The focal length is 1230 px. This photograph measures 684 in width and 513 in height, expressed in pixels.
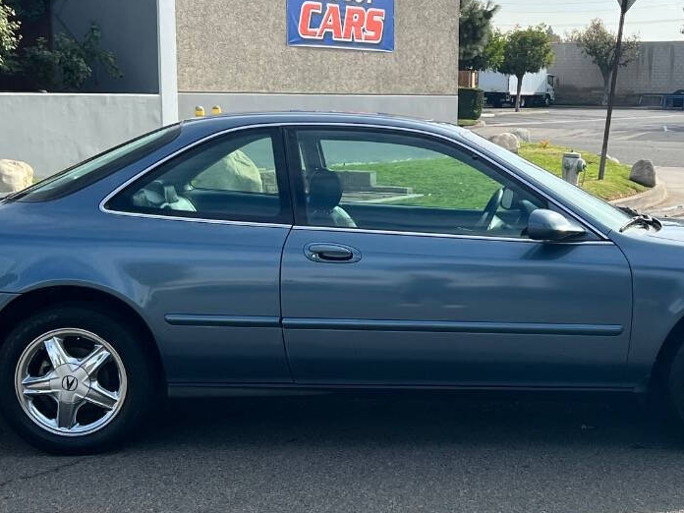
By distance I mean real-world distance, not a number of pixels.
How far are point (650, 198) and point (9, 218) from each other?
1408 centimetres

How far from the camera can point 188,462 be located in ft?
18.1

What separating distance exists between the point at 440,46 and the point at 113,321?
2140 cm

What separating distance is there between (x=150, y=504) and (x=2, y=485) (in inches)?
27.7

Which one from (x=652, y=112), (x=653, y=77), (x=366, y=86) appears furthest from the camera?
(x=653, y=77)

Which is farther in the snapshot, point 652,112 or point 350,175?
point 652,112

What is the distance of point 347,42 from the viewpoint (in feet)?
77.1

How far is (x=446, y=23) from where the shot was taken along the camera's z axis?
26.2 metres

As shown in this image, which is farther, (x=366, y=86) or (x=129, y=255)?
(x=366, y=86)

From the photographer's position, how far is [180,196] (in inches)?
223

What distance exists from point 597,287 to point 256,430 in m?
1.83

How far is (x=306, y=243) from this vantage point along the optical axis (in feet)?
17.9

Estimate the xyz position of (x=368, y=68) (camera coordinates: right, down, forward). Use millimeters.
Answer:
(516, -3650, 24054)

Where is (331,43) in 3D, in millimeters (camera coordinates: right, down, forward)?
(-180, -3939, 23033)

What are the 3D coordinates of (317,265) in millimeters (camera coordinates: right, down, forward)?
(-105, 42, 5414)

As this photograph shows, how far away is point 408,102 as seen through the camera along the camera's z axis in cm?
2526

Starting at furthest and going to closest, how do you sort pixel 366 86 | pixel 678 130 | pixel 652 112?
pixel 652 112
pixel 678 130
pixel 366 86

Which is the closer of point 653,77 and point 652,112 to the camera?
point 652,112

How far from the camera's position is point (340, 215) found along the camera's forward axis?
220 inches

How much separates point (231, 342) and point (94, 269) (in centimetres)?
67

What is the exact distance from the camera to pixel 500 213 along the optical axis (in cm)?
557

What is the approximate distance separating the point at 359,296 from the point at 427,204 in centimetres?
60

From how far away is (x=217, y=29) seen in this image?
2048 cm
